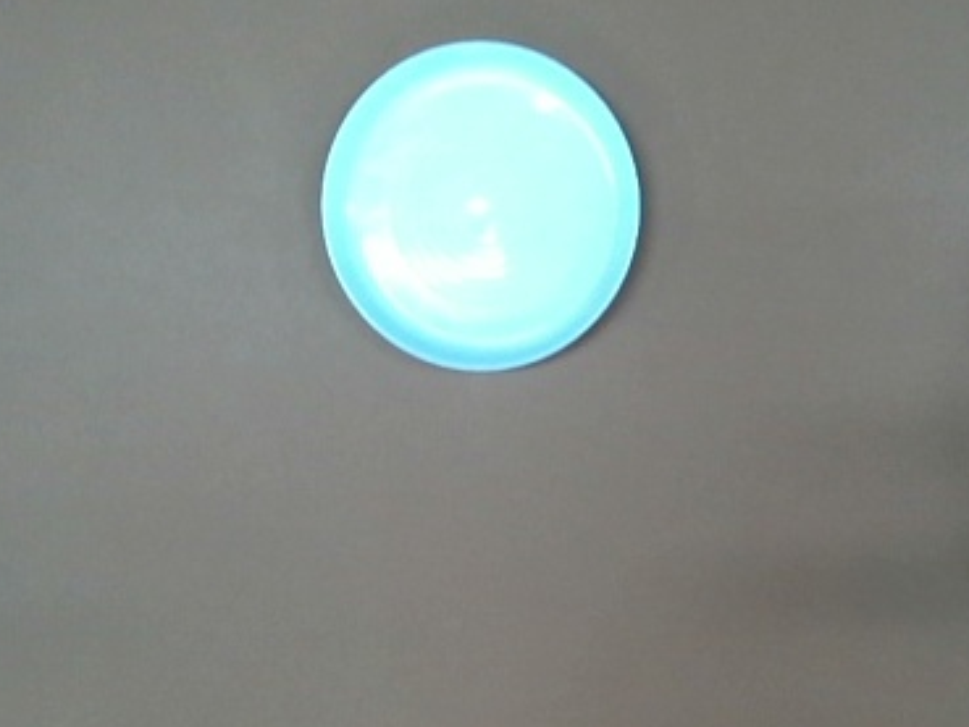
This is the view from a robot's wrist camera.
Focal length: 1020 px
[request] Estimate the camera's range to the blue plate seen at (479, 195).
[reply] Roughly 23.6 inches from the viewpoint.
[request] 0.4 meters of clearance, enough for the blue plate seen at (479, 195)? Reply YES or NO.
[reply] YES
